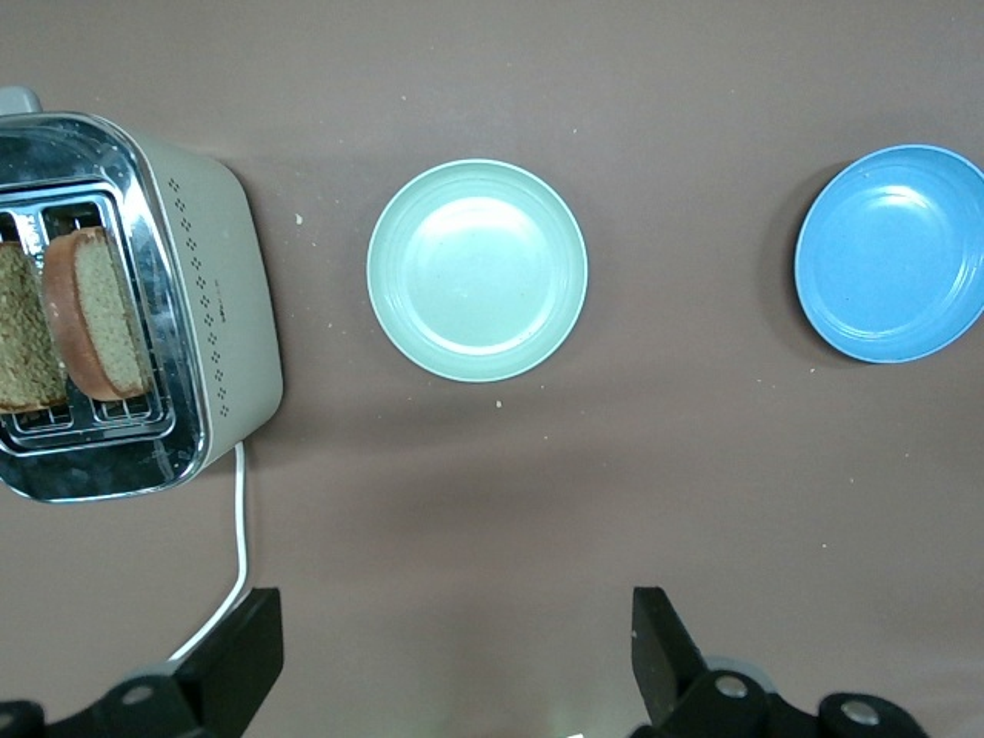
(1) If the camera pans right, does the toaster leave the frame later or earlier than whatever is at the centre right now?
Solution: earlier
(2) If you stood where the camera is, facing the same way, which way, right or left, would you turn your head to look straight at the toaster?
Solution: left
